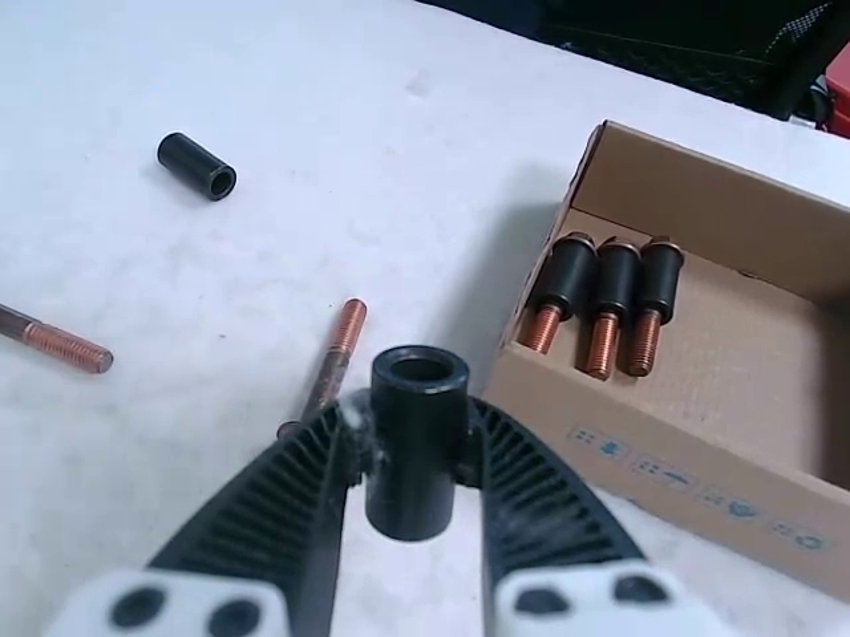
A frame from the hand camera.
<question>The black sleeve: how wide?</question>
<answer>0.8 in.</answer>
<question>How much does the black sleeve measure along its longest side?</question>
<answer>1.7 in.</answer>
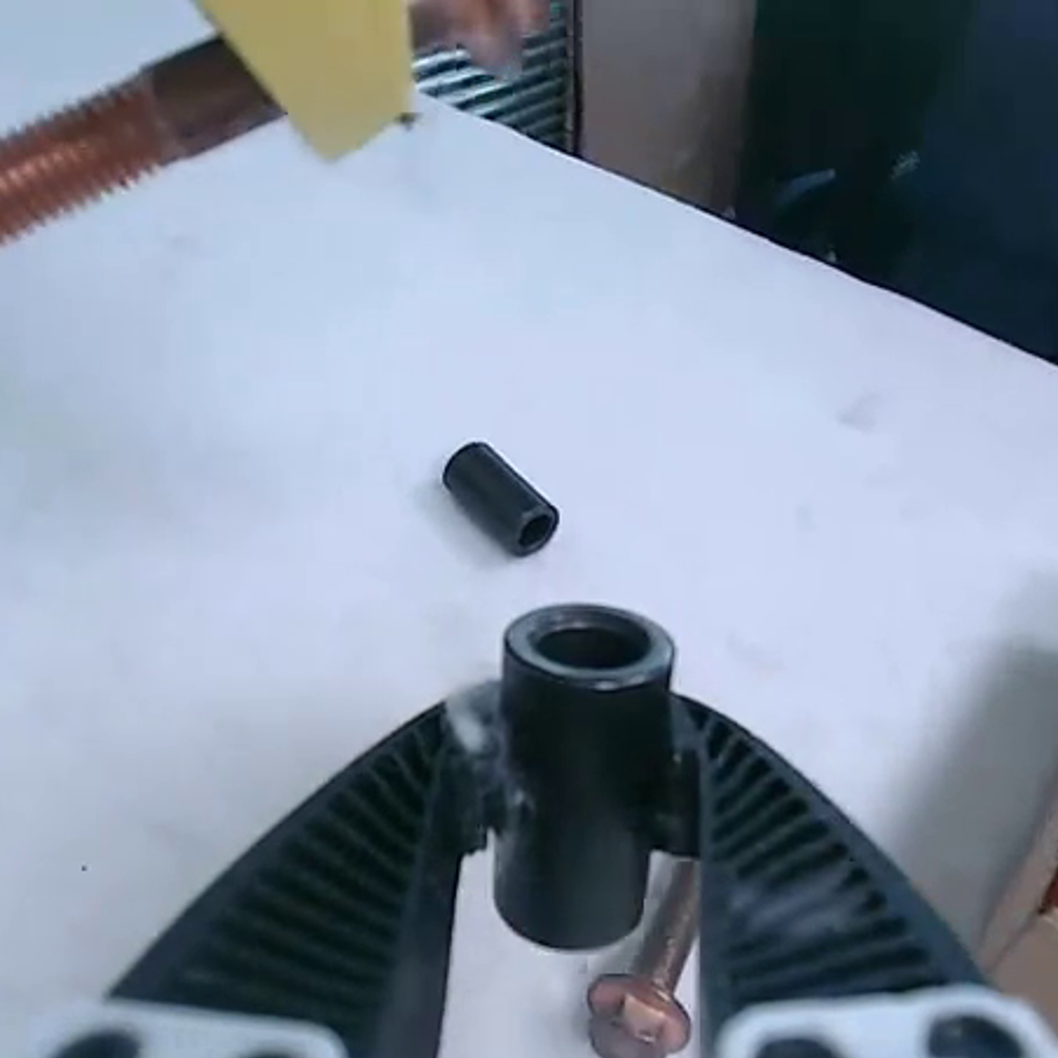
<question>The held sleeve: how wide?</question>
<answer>0.7 in.</answer>
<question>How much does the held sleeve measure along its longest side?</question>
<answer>1.6 in.</answer>
